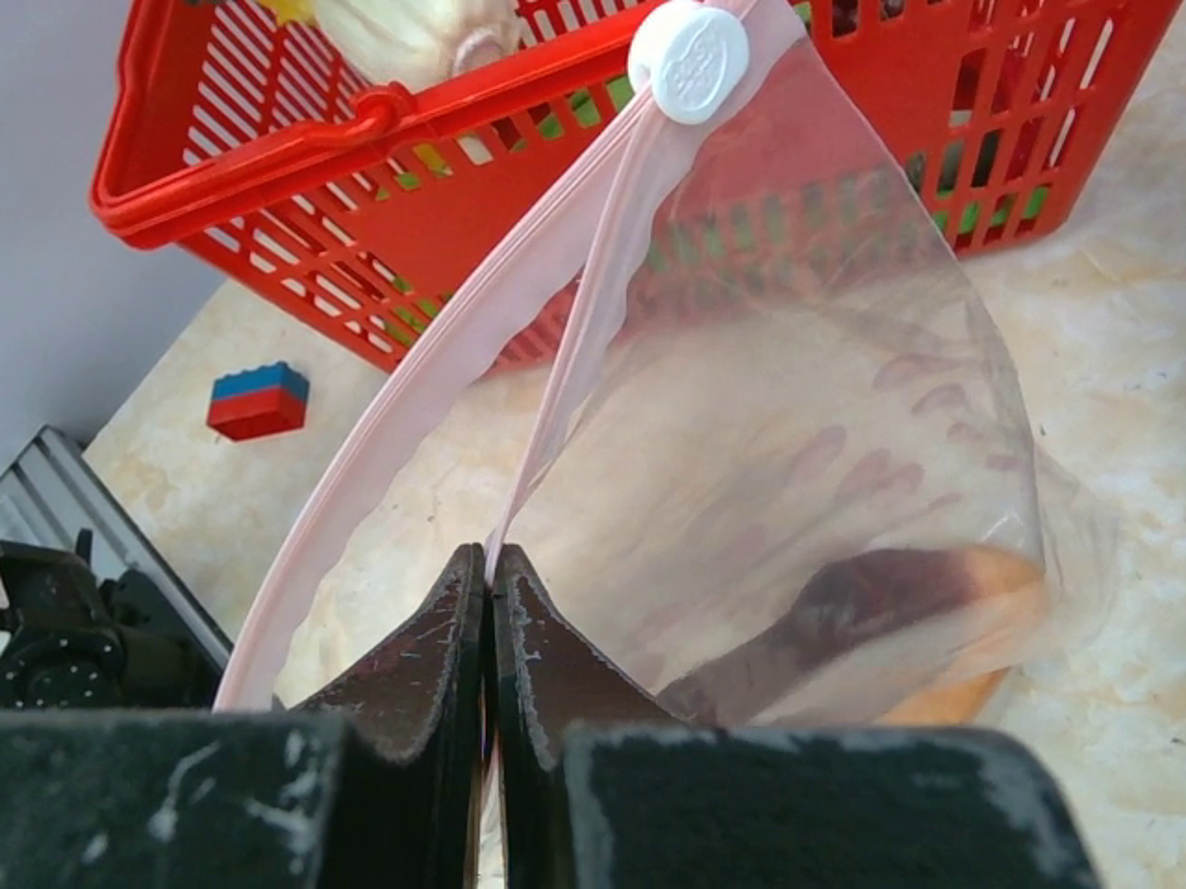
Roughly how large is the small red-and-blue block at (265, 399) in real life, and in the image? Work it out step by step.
Real span ~ 7.4 cm
Edges: (207, 412), (309, 391)
Apparent span = sqrt((309 - 207)**2 + (412 - 391)**2) = 104 px
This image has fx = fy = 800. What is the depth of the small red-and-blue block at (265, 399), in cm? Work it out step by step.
Depth = focal length * real span / apparent span = 800 * 7.4 / 104 = 56.9 cm
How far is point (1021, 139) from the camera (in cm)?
34.7
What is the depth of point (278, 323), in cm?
63.5
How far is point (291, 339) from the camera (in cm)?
62.2
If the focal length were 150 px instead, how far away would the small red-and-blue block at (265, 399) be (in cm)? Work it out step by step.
Depth = focal length * real span / apparent span = 150 * 7.4 / 104 = 10.7 cm
